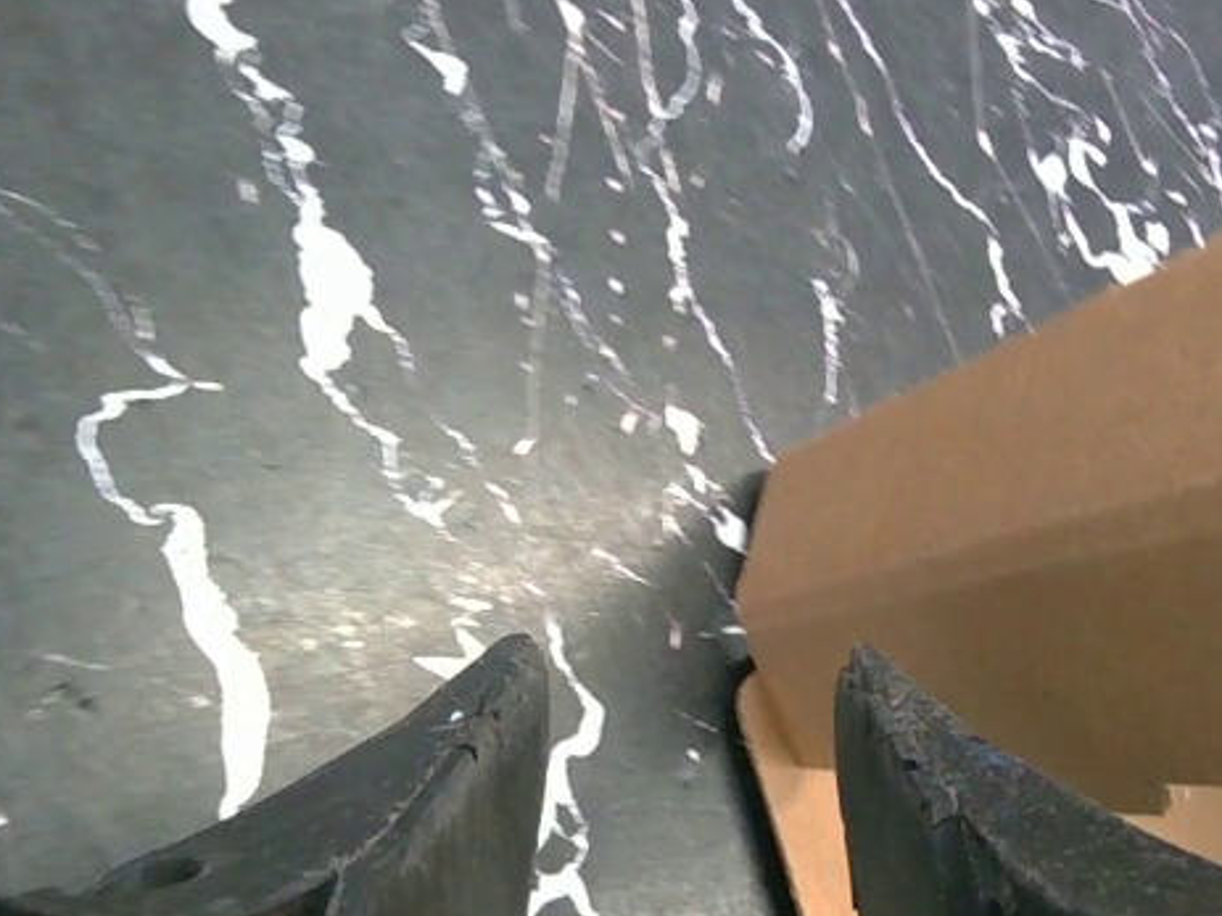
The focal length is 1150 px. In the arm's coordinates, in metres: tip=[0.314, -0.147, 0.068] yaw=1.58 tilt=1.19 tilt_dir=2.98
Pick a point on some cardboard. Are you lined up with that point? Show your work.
Cardboard: pixel (1165, 534)
Spot straight below the gripper: (560, 716)
Offset right in the picture ≈ 0.036 m
Offset up in the picture ≈ 0.010 m
Picture right, in the arm's axes = (cos(yaw), sin(yaw)) = (cos(1.58), sin(1.58)) = (-0.009, 1.000)
Picture up, in the arm's axes = (-sin(yaw), cos(yaw)) = (-1.000, -0.009)
Move = offset right · picture right + offset up · picture up = 0.036 · (-0.009, 1.000) + 0.010 · (-1.000, -0.009) = (-0.010, 0.036) m
New position = tip + move = (0.314, -0.147) + (-0.010, 0.036) = (0.304, -0.111) m
Distance to move = √((-0.010)² + 0.036²) = 0.037 m
Lined up (within 0.02 m)? 0.037 ≥ 0.02, so no
